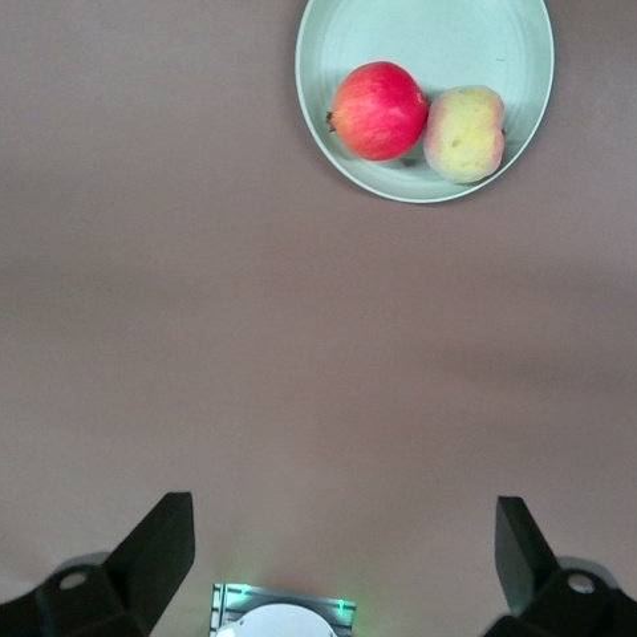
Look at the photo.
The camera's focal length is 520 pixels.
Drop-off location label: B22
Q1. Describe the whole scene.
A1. A pale green plate holding a red pomegranate-like fruit and a yellowish peach-like fruit sits at the top of a plain brownish-grey surface. Two black gripper fingers reach in from the bottom corners, with a white rounded part and a dark panel with greenish lights between them. The rest of the surface is empty.

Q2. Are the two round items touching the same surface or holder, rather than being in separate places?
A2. Yes, they're together.

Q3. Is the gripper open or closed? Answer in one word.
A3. Open

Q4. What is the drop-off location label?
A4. B22

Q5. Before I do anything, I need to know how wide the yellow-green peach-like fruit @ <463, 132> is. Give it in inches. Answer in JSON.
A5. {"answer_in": 2.6}

